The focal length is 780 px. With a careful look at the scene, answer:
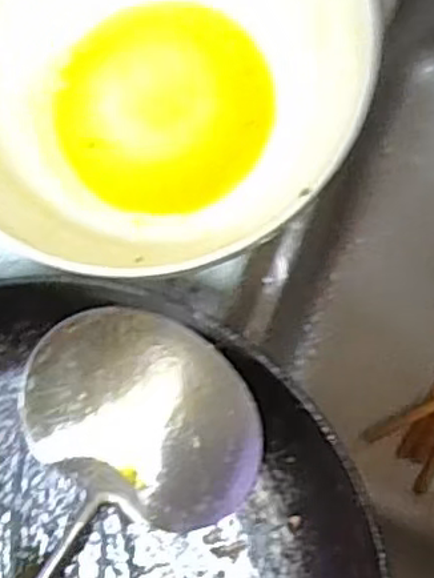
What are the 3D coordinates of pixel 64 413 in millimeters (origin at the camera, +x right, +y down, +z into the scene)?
(-68, 55, 346)

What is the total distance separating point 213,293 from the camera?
14.14 inches

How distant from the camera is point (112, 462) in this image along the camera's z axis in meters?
0.344

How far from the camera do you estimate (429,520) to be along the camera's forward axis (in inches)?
21.22

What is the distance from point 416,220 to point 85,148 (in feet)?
0.982

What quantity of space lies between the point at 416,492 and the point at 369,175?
0.226 m

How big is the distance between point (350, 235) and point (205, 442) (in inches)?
10.78

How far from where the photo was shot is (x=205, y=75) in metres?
0.363

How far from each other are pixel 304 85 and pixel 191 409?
0.151 m

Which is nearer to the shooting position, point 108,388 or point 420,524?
point 108,388

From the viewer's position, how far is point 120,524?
13.60 inches

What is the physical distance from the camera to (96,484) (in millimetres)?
342

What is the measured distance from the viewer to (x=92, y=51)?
359 millimetres

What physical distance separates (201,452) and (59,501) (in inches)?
2.75

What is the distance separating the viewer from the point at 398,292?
57.1 cm

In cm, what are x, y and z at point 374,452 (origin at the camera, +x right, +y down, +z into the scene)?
(11.1, 11.5, 54.7)

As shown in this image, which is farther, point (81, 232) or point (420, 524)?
point (420, 524)

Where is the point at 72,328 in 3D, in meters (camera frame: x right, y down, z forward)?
(-0.062, 0.017, 0.334)

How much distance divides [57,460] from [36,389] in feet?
0.113

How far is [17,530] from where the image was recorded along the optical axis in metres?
0.351
